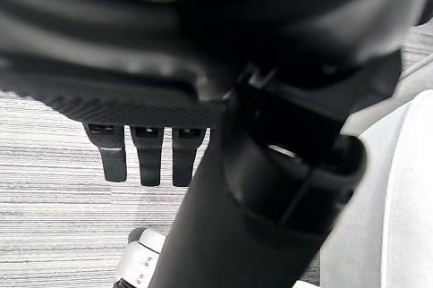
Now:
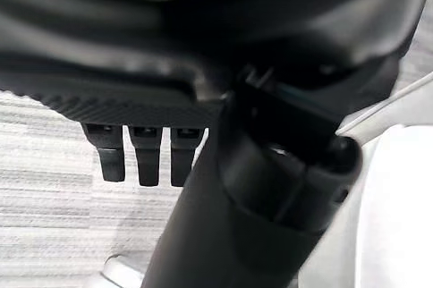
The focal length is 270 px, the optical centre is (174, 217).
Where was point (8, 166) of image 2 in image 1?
[30, 143]
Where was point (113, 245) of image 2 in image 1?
[135, 220]
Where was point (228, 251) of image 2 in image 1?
on the gripper
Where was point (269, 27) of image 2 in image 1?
on the gripper
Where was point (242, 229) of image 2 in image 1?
on the gripper
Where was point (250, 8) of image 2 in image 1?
on the gripper
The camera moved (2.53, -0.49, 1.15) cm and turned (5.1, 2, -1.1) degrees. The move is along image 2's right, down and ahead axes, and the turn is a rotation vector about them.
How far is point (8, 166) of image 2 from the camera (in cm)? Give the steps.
Match in image 1: (30, 143)
Lens distortion: small
Corrected for the turn = (30, 143) rotated by (-5.1, -2, 1.1) degrees = (22, 164)
Disparity in x = 22 − 8 = 14 px
Pixels from centre = 22 − 174 = -152 px
Depth = (focal length × move right − pixels from centre × move ahead) / disparity = (270 × 2.53 − (-152) × 1.15) / 14 = (683.1 − (-174.8)) / 14 = 857.9 / 14 = 61.3 cm
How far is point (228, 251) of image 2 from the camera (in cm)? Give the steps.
Match in image 1: it moves with the camera, so can't triangulate
Depth by eye ≈ 6.9 cm
